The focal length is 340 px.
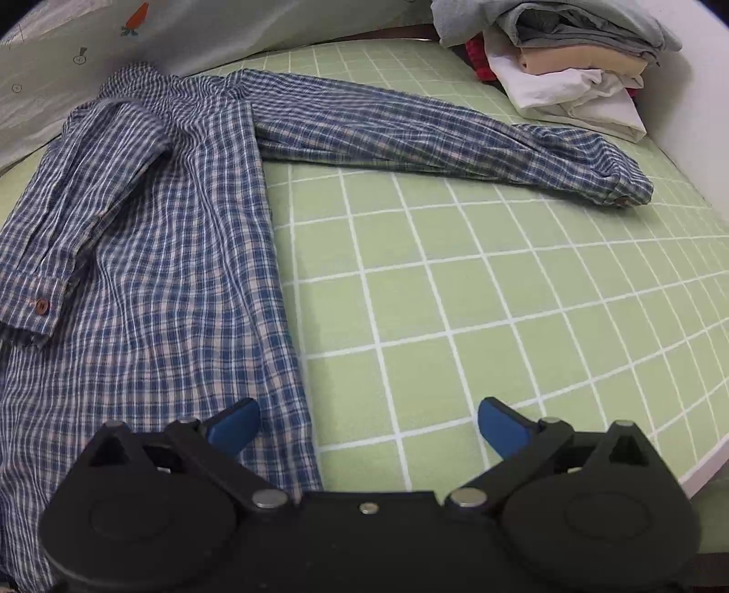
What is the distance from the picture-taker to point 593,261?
0.205m

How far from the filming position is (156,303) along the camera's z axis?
0.572 feet

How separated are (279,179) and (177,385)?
0.538 feet

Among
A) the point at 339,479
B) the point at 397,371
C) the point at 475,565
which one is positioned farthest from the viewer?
the point at 397,371

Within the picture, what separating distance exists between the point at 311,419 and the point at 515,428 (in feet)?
0.308

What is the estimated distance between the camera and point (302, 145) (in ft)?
0.776

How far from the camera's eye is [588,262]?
0.671ft

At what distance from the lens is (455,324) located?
179 mm

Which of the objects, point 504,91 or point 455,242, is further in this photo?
point 504,91

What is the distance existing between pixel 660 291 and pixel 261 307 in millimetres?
282

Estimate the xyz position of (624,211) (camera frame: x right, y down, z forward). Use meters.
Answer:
(0.228, -0.095, 0.236)

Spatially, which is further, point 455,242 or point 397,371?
point 455,242

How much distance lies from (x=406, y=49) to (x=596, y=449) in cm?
56.7

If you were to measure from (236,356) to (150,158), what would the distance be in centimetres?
19.1

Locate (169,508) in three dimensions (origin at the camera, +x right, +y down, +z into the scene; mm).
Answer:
(-37, 35, 46)

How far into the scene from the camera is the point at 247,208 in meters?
0.201

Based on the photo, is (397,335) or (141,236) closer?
(397,335)

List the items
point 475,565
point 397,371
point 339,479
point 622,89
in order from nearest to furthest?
point 475,565, point 339,479, point 397,371, point 622,89

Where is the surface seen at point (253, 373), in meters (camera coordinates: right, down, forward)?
(-0.059, 0.028, 0.160)

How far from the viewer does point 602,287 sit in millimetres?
194

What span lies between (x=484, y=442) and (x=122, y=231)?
0.284 meters

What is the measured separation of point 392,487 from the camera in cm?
13.9

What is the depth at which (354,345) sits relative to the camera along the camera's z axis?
0.173 m
